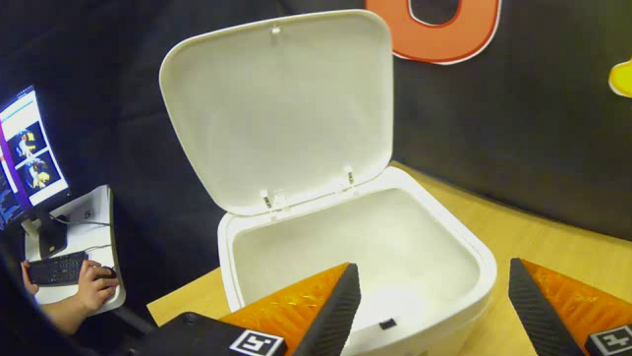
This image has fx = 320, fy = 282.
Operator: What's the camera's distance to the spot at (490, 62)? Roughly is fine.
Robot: Around 39 cm
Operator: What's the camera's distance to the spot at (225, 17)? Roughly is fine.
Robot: Around 61 cm
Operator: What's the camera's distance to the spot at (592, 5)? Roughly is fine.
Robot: Around 22 cm
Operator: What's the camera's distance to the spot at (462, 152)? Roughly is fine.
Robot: Around 55 cm
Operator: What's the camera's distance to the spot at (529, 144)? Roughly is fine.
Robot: Around 41 cm
